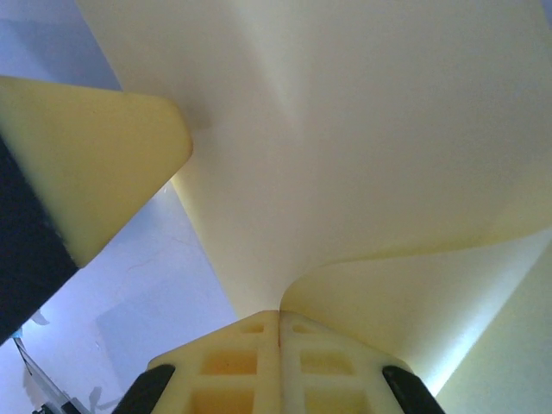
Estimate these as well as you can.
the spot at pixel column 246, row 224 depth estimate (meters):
0.097
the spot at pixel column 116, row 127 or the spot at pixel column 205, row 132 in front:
spot at pixel column 116, row 127
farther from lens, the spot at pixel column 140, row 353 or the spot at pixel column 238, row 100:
spot at pixel column 140, row 353
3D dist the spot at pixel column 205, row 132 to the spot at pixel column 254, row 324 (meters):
0.053
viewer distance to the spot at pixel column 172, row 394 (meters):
0.055
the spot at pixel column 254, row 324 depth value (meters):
0.083
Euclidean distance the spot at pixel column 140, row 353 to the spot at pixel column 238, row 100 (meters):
0.171
